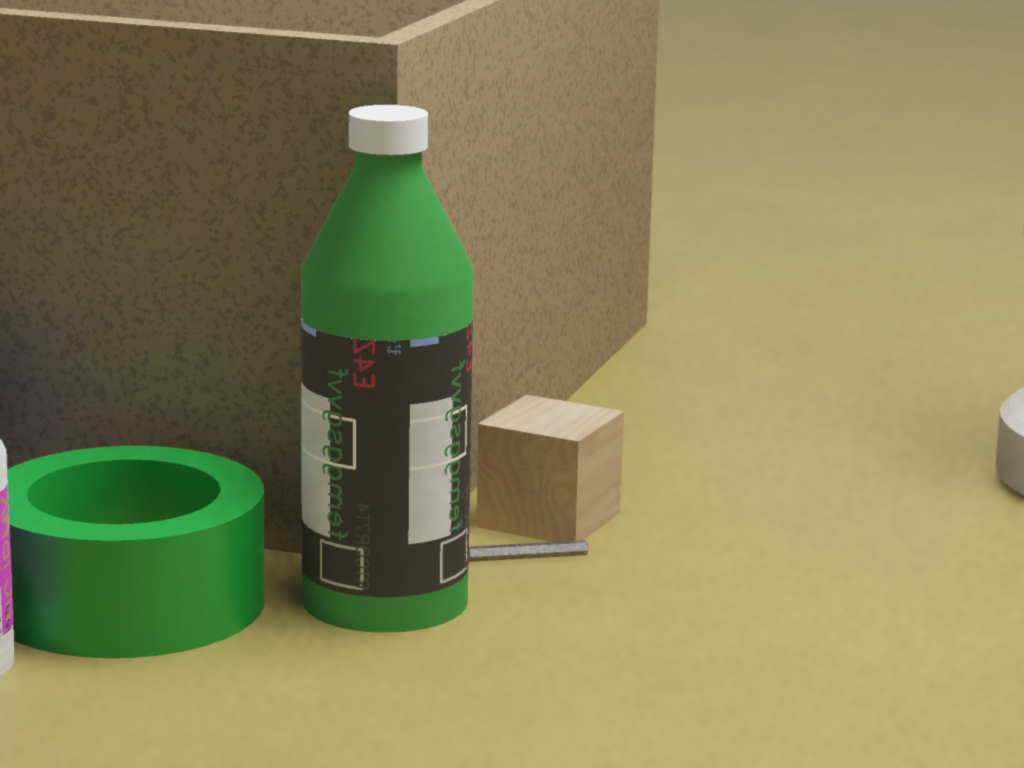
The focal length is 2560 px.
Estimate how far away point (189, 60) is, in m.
1.038
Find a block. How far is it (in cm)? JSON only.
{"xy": [549, 469], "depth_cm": 109.6}
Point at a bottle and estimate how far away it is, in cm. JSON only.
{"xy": [386, 392], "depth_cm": 97.6}
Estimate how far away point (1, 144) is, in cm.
107.6
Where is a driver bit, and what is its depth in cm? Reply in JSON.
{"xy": [528, 550], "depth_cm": 108.4}
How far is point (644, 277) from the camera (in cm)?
142.0
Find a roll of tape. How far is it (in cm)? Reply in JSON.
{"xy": [139, 564], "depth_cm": 96.7}
